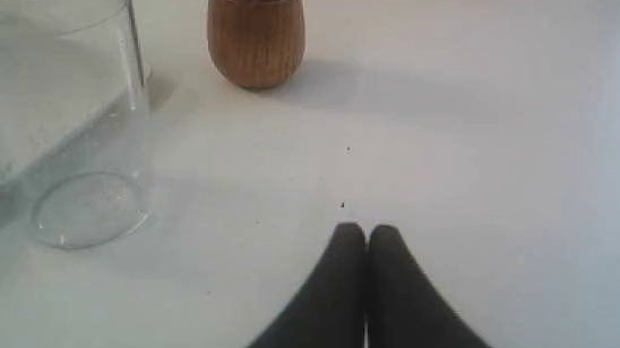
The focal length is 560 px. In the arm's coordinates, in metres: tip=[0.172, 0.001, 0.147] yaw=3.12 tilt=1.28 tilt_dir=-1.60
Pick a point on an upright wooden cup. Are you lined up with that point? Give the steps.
Upright wooden cup: at (257, 36)
Spot straight below the gripper: below the picture
Offset right in the picture ≈ -0.069 m
Offset up in the picture ≈ 0.289 m
Picture right, in the arm's axes = (cos(yaw), sin(yaw)) = (cos(3.12), sin(3.12)) = (-1.000, 0.022)
Picture up, in the arm's axes = (-sin(yaw), cos(yaw)) = (-0.022, -1.000)
Move = offset right × picture right + offset up × picture up = -0.069 × (-1.000, 0.022) + 0.289 × (-0.022, -1.000) = (0.063, -0.291) m
Target = tip + move = (0.172, 0.001) + (0.063, -0.291) = (0.235, -0.290) m
Distance to move = √(0.063² + (-0.291)²) = 0.298 m
Lined up (within 0.02 m)? 0.298 ≥ 0.02, so no
